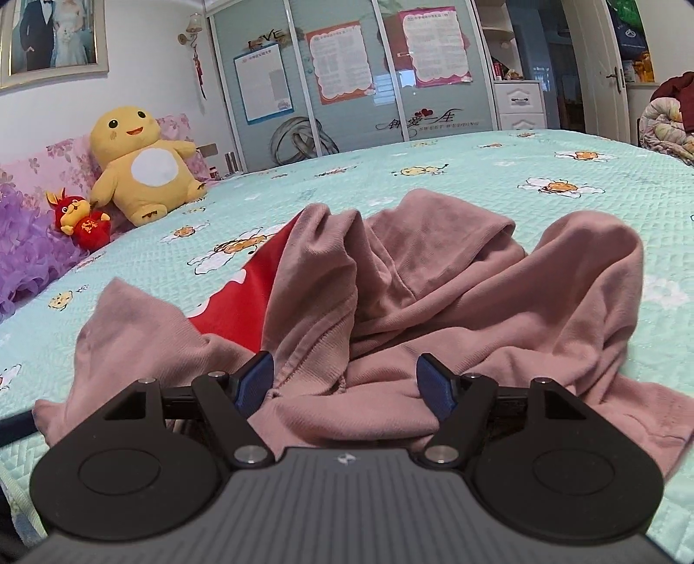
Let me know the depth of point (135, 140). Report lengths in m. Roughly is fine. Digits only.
1.06

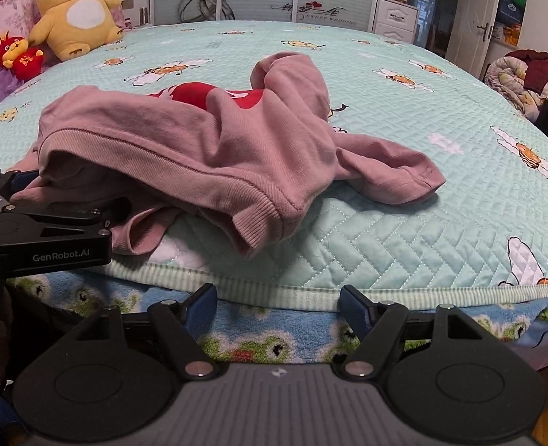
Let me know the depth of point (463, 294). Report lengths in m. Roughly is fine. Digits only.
0.15

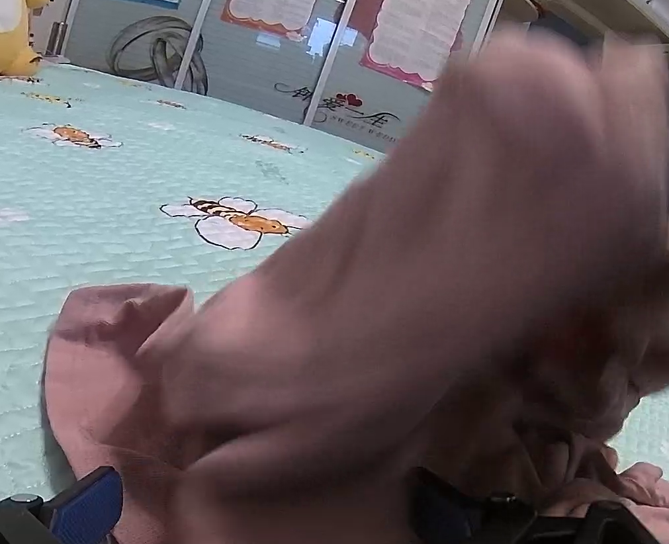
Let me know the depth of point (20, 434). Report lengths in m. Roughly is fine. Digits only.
0.16

